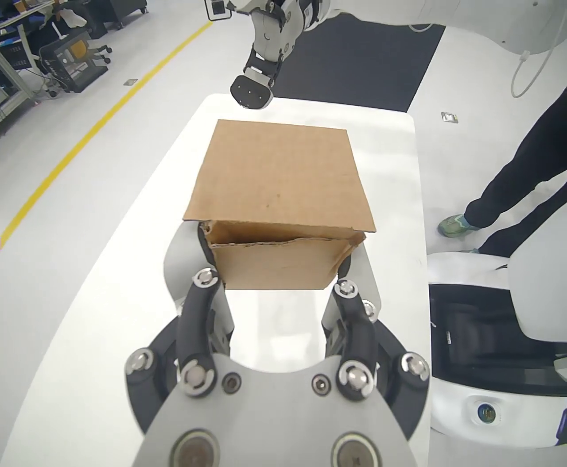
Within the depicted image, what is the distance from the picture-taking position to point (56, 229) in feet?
4.031

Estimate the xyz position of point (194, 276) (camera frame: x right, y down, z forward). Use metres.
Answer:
(-0.033, 0.016, 0.085)

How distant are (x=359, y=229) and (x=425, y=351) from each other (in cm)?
32.5

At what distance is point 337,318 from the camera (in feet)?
0.281

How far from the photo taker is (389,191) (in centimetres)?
43.6

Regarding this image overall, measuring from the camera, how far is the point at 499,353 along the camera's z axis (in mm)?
560

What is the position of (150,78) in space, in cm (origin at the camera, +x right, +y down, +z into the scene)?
(-127.9, -160.2, 203.6)

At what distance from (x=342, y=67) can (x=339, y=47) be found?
0.083m

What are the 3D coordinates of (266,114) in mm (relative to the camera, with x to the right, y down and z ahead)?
(-27, -337, 576)

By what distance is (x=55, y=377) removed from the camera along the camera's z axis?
303mm

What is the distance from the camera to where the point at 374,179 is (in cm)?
45.2

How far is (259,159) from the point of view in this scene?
10.9cm

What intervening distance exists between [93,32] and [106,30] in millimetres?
256

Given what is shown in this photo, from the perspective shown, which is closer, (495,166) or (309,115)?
(309,115)

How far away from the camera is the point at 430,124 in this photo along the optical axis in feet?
5.168

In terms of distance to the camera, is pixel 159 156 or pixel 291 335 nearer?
pixel 291 335

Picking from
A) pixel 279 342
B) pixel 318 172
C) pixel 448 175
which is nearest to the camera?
pixel 318 172

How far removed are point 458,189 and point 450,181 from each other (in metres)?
0.071

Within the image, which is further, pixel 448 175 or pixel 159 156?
pixel 159 156

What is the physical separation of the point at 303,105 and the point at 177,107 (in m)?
1.685

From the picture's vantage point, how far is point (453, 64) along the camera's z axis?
203.3cm

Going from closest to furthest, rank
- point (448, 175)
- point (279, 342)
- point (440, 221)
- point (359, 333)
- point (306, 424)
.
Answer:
point (306, 424) → point (359, 333) → point (279, 342) → point (440, 221) → point (448, 175)

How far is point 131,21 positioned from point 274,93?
3.987 m
